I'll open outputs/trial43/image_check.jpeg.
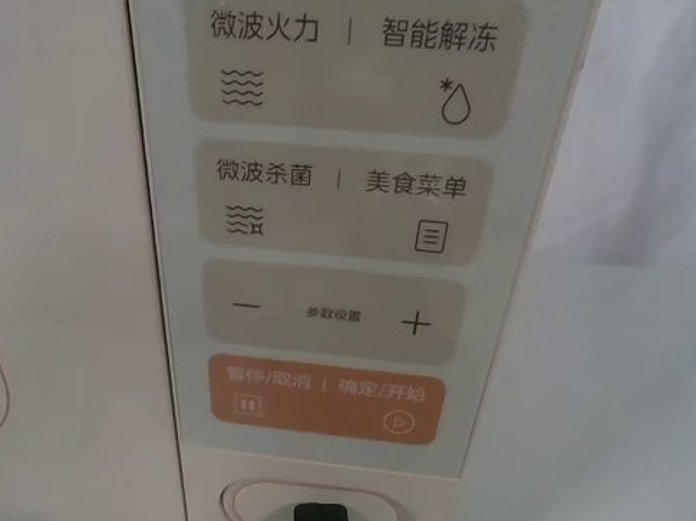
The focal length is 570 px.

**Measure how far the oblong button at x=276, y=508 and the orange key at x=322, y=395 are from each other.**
I get 4.9 centimetres.

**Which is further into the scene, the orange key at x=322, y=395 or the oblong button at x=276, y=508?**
That would be the oblong button.

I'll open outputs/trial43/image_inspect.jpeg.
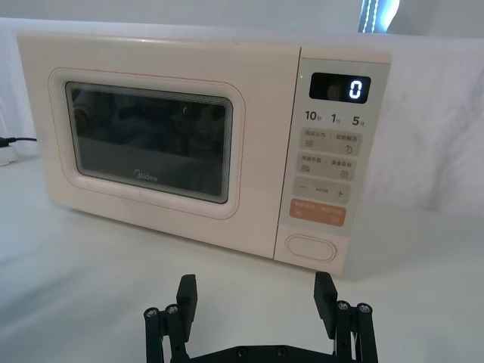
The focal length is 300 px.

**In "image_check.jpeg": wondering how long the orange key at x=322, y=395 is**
close to 5.9 centimetres

